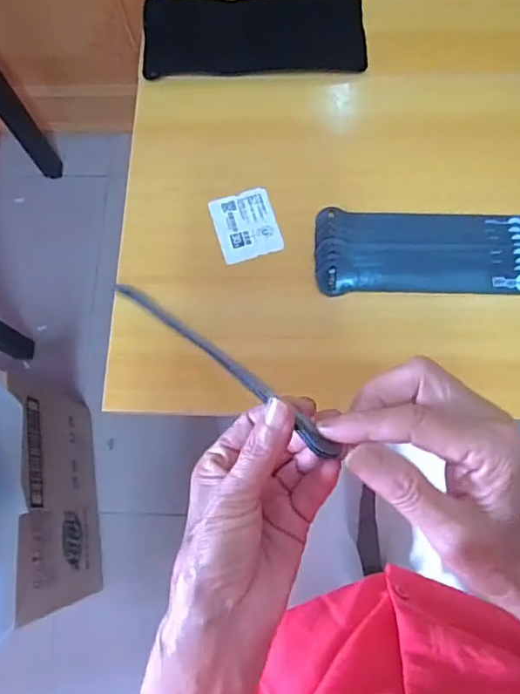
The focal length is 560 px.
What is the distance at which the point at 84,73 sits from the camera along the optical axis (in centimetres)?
93.6

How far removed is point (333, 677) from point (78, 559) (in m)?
0.518

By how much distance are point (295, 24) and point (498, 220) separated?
10.45 inches

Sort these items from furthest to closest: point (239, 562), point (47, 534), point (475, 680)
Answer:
point (47, 534)
point (475, 680)
point (239, 562)

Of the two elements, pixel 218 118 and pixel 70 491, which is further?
pixel 70 491

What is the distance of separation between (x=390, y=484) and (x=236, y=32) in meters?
0.468

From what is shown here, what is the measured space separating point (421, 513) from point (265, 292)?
0.245 metres

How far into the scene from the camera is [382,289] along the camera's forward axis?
0.433 m

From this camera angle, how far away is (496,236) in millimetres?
439

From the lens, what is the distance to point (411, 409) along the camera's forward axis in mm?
249

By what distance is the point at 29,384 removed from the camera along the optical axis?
964 millimetres

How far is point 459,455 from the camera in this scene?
0.240 metres

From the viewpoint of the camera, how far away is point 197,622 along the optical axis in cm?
25.3

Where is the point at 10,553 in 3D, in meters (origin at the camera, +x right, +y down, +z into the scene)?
(-0.251, 0.207, 0.577)

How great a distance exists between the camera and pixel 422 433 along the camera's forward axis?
0.798ft

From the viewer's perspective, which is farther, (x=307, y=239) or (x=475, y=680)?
(x=307, y=239)

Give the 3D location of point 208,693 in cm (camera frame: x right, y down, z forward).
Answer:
(-2.3, 15.5, 25.7)

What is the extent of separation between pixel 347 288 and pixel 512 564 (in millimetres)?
239

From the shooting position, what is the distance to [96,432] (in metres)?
0.919

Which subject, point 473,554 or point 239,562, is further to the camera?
point 239,562

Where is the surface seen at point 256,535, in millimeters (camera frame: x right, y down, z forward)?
(-1, 88, 266)

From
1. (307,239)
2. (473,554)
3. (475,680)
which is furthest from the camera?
(307,239)

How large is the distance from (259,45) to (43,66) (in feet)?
1.840
